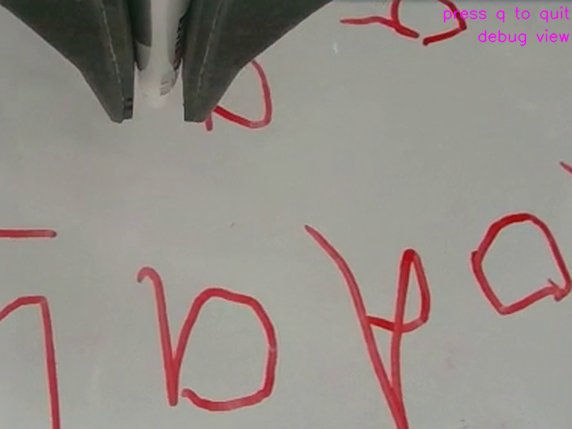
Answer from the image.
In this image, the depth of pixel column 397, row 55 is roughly 26 centimetres.
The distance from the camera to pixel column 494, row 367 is 21 centimetres.
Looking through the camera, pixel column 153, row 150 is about 21 centimetres away.
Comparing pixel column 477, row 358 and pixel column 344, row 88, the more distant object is pixel column 344, row 88.
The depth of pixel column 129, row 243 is 19 centimetres.
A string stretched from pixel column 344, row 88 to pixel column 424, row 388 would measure 11 centimetres.
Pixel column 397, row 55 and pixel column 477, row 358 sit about 11 centimetres from each other.
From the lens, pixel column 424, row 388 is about 20 centimetres away.
